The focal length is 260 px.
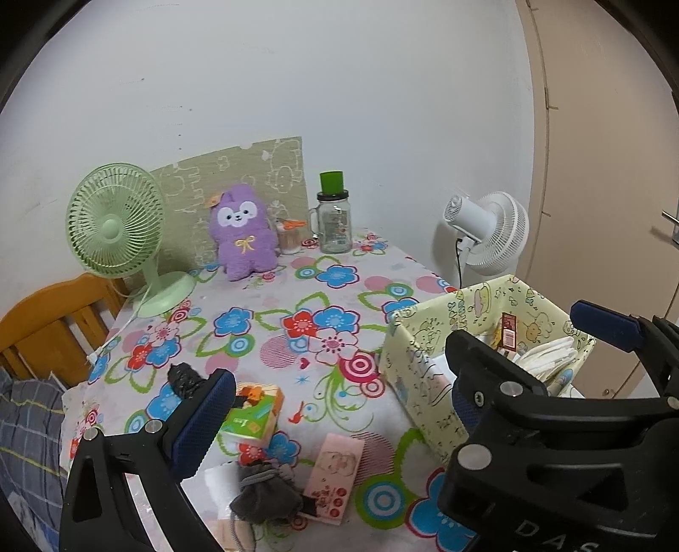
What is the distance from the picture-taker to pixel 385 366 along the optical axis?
27.6cm

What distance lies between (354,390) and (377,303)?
175mm

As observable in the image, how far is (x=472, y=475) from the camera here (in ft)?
0.128

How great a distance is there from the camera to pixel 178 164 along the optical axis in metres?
0.472

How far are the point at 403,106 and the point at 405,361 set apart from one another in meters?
0.726

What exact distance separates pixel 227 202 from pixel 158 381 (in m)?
0.407

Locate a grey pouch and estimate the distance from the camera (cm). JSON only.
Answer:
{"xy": [265, 495], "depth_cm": 15.9}

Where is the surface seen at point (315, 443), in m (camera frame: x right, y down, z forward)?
(-0.028, 0.149, 0.236)

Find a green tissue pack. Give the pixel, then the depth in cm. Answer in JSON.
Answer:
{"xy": [255, 418], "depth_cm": 23.5}

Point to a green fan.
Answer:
(117, 221)

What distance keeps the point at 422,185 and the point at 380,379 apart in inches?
26.64

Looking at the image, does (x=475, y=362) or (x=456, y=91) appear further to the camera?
(x=456, y=91)

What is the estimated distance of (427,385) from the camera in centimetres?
19.2

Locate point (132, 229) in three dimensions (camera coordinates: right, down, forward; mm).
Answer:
(-357, -114, 328)

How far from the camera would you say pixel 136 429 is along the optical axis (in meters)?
0.228

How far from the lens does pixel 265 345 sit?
0.363 m

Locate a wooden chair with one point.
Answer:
(47,327)

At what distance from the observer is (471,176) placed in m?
0.804

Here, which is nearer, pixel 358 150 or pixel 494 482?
pixel 494 482

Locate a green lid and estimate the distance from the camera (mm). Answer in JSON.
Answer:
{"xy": [332, 183], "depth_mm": 525}

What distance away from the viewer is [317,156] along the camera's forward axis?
1.978ft

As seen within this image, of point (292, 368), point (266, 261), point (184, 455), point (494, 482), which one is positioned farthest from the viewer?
point (266, 261)

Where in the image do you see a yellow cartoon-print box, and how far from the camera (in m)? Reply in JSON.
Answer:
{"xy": [412, 365], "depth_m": 0.216}
